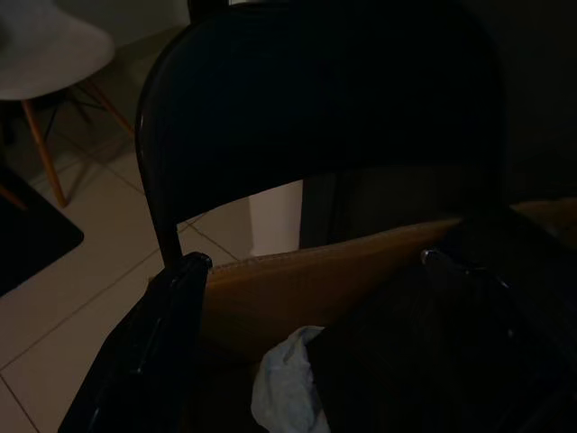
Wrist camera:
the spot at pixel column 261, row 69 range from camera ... 33.6 cm.
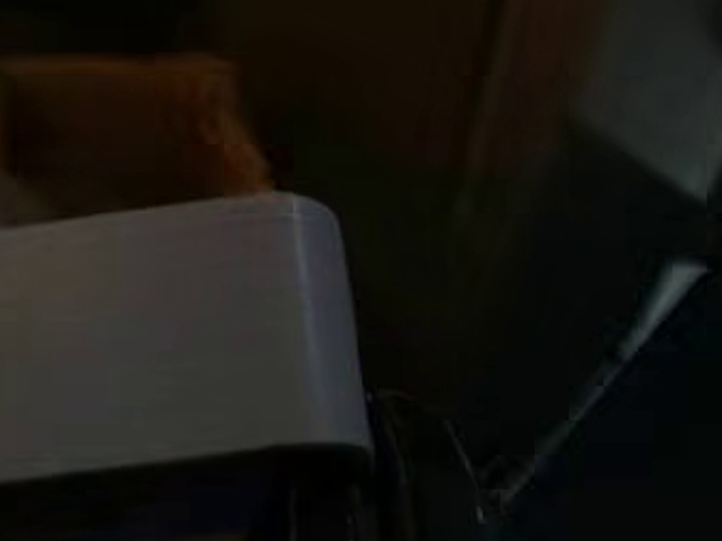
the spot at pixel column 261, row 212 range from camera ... 9.6 cm.
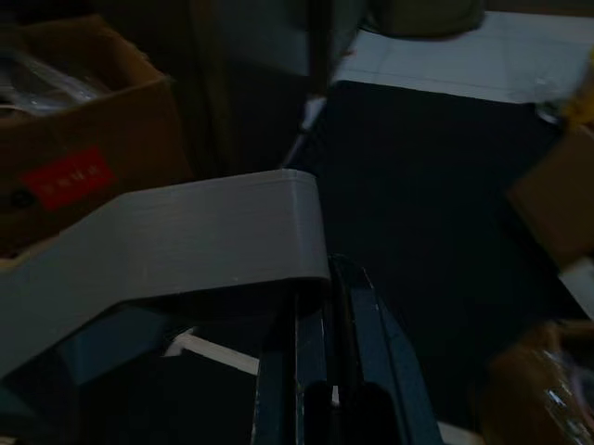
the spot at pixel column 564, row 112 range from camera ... 121.2 cm.
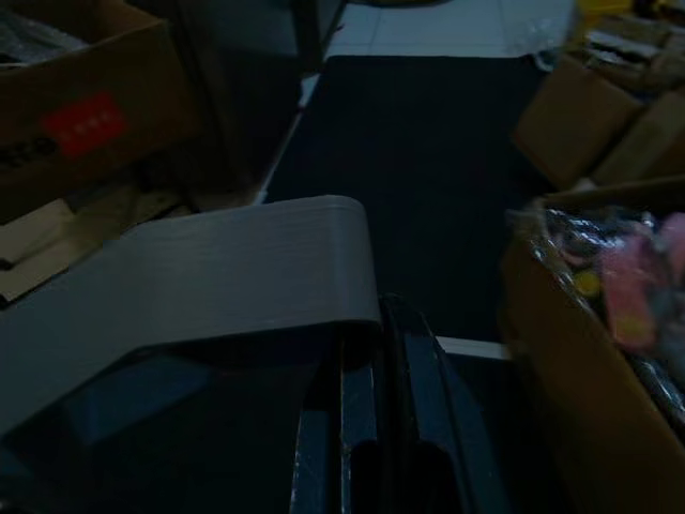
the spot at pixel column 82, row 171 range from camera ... 63.5 cm.
